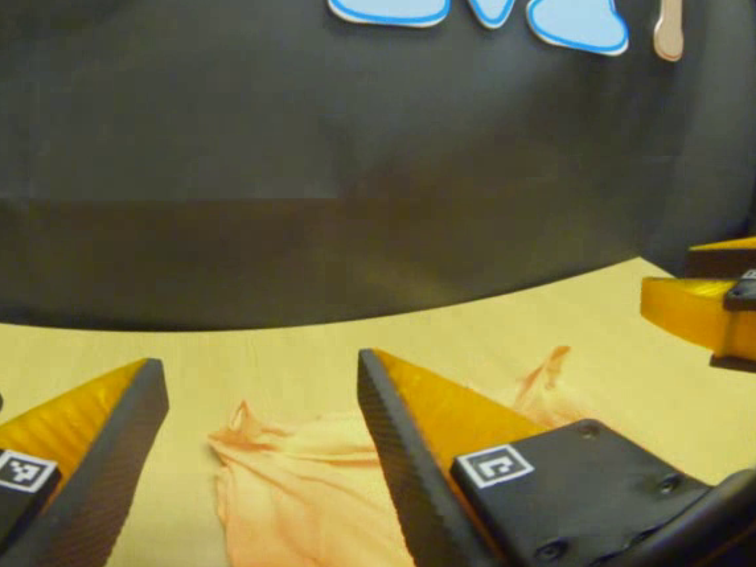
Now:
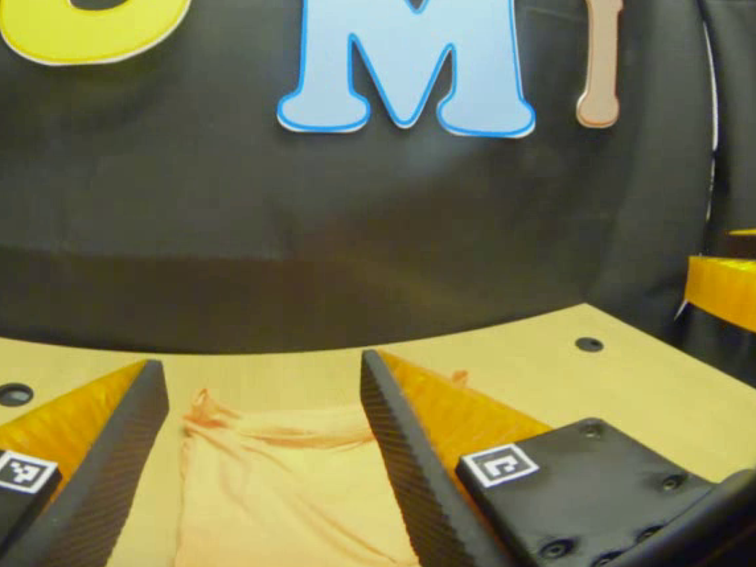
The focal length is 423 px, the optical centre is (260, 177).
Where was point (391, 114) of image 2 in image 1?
[476, 8]
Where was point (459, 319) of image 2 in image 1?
[532, 275]
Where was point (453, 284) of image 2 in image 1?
[533, 233]
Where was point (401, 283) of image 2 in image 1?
[476, 231]
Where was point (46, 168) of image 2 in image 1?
[5, 85]
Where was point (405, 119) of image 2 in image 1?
[492, 16]
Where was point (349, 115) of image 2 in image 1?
[424, 5]
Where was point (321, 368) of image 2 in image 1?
[382, 343]
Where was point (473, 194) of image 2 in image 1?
[561, 122]
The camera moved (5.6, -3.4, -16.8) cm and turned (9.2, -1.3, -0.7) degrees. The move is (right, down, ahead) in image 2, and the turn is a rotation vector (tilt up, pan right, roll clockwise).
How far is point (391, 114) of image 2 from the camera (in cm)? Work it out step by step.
Match in image 1: (476, 8)
Lens distortion: too large to triangulate
Depth by eye ≈ 57.8 cm
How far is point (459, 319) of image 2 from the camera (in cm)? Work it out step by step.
Match in image 1: (532, 275)
Lens distortion: too large to triangulate
Depth by eye ≈ 61.8 cm
